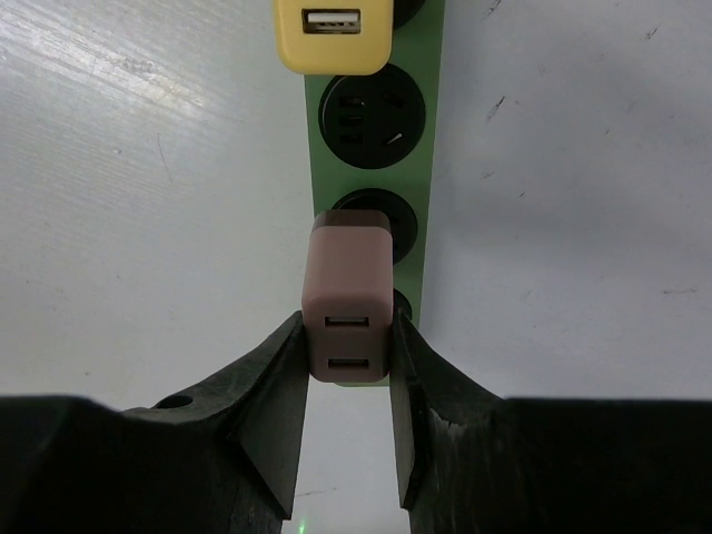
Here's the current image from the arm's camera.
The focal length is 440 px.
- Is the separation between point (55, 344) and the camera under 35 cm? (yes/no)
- yes
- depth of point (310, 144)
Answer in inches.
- It's roughly 6.1 in from the lens.
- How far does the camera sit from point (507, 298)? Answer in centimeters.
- I'd estimate 23.3 cm.
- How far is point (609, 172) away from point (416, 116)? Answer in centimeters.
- Close to 10.3 cm.
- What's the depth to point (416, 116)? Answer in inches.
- It's roughly 5.8 in from the lens.
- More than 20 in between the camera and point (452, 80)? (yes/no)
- no
